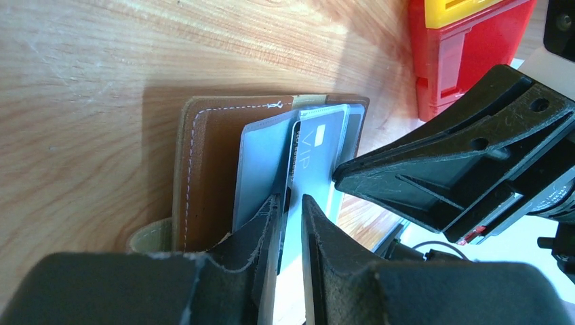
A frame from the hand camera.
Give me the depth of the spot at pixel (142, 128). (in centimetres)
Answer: Estimated at 8.3 centimetres.
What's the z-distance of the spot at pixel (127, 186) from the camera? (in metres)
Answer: Roughly 0.086 metres.
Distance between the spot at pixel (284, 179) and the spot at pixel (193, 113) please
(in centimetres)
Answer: About 6.2 centimetres apart.
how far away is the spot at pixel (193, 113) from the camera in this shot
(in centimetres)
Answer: It's about 8.8 centimetres away.
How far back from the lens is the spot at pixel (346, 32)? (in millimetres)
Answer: It's roughly 162 millimetres from the lens.
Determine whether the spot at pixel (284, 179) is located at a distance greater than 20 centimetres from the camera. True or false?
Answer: False
